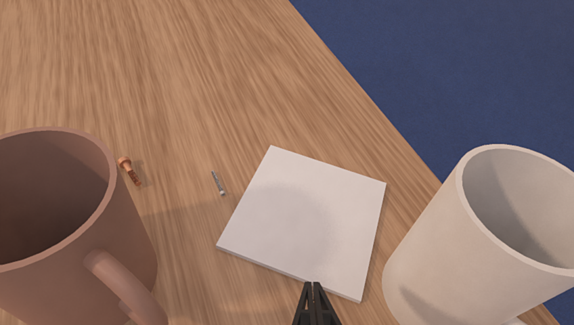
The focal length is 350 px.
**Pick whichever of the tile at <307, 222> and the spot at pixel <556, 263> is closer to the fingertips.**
tile at <307, 222>

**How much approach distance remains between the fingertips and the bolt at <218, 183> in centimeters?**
12.4

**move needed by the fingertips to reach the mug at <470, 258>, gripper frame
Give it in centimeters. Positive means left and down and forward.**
-7.0, -1.5, -0.1

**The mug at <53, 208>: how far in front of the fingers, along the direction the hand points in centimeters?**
5.7

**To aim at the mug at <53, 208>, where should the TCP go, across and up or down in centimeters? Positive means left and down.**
15.7, -1.5

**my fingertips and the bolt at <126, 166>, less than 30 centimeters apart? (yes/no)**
Yes.

